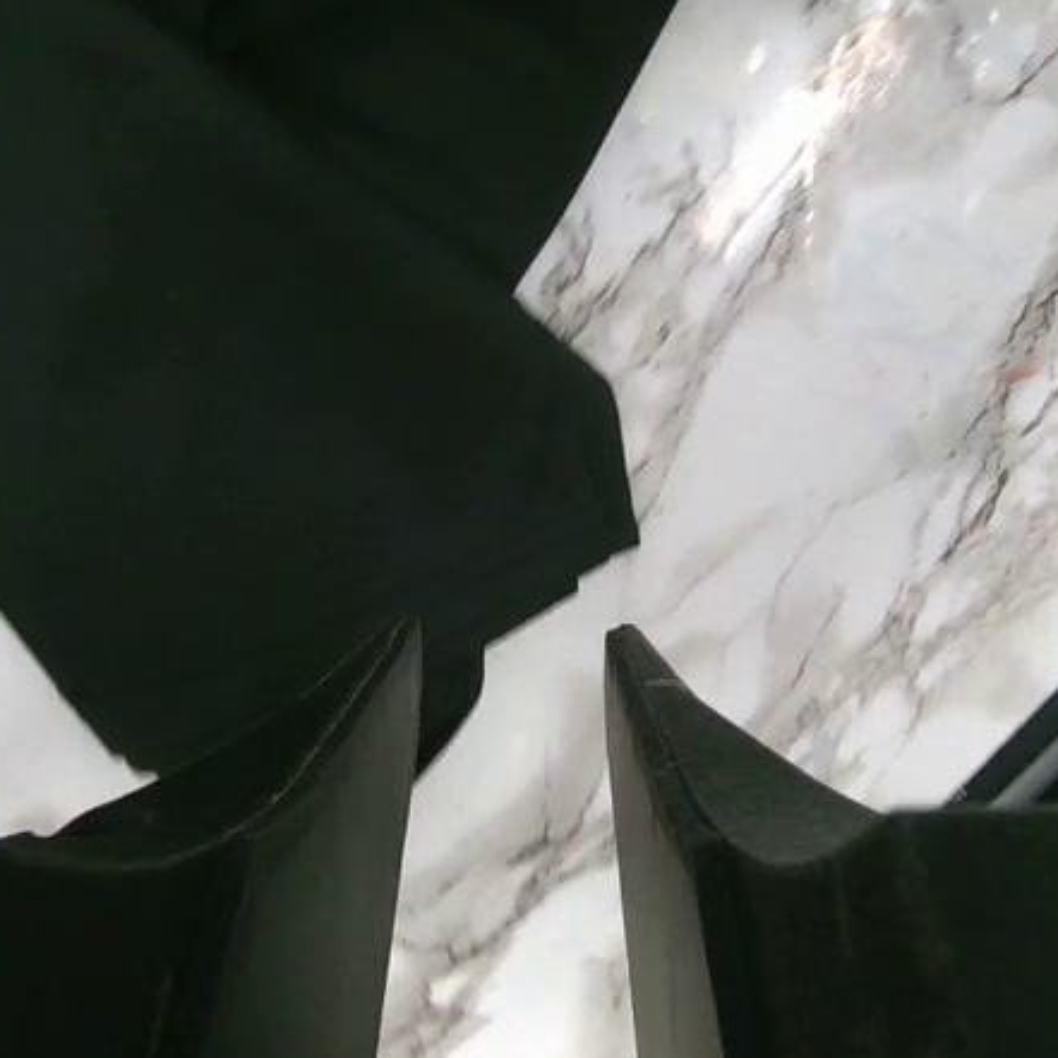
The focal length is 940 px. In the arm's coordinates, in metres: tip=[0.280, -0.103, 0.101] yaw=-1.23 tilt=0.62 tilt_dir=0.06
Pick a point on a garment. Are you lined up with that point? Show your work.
Garment: pixel (207, 421)
Spot straight below the gripper: (459, 515)
Gap right in the picture ≈ -0.055 m
Gap up in the picture ≈ 0.025 m
Picture right, in the arm's axes = (cos(yaw), sin(yaw)) = (cos(-1.23), sin(-1.23)) = (0.334, -0.942)
Picture up, in the arm's axes = (-sin(yaw), cos(yaw)) = (0.942, 0.334)
Move = gap right × picture right + gap up × picture up = -0.055 × (0.334, -0.942) + 0.025 × (0.942, 0.334) = (0.005, 0.060) m
Goal = tip + move = (0.280, -0.103) + (0.005, 0.060) = (0.285, -0.043) m
Length of the move = √(0.005² + 0.060²) = 0.060 m
Lined up (within 0.02 m)? 0.060 ≥ 0.02, so no
